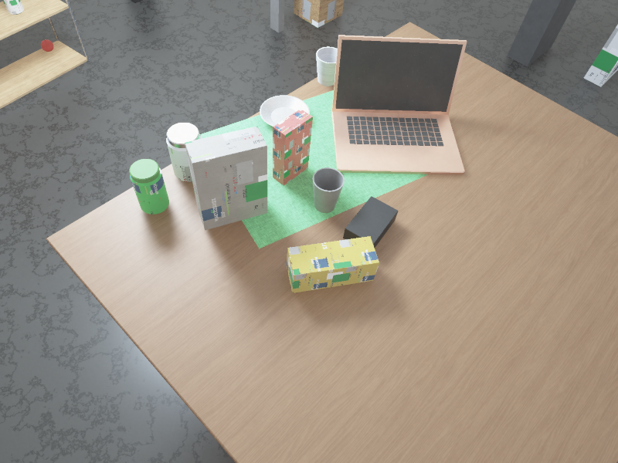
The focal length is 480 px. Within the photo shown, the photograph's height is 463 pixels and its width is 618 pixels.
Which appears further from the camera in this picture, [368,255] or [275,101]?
[275,101]

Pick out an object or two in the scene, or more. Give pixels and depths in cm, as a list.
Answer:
- cup [326,68]: 140.5 cm
- jar [179,150]: 111.6 cm
- plate [280,108]: 138.8 cm

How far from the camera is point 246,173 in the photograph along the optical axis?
3.369ft

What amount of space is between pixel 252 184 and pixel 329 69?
539 millimetres

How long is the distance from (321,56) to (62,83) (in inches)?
63.72

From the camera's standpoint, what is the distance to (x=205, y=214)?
108.4 centimetres

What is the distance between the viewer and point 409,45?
1277mm

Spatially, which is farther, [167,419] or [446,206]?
[167,419]

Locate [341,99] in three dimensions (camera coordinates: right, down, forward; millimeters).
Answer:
(93, -376, 1362)

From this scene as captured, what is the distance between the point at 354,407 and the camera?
91.5 centimetres

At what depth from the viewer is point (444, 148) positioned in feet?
4.35

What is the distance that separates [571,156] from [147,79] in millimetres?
2013

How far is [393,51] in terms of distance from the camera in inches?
50.59

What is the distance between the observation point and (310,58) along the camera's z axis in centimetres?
267.6

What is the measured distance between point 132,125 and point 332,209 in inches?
58.52

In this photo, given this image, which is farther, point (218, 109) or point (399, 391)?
point (218, 109)

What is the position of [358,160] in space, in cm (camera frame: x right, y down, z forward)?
(13.1, -19.0, 127.8)

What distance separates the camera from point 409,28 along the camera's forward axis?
168.3 cm
